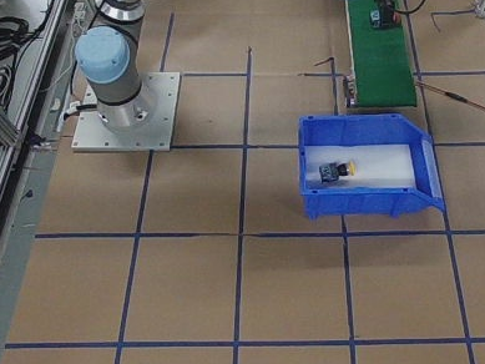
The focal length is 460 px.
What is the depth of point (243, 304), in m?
0.98
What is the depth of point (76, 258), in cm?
103.6
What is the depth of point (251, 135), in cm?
119.7
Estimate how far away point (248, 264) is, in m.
1.03
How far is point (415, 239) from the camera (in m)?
1.05
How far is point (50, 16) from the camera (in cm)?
233.3
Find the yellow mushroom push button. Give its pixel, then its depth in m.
(329, 172), 1.079 m
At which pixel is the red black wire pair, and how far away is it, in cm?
(453, 96), 125.1 cm
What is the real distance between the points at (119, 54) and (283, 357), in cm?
74.2
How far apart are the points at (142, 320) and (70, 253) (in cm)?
23.7
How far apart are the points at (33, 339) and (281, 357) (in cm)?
51.4
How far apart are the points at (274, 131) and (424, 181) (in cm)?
39.7
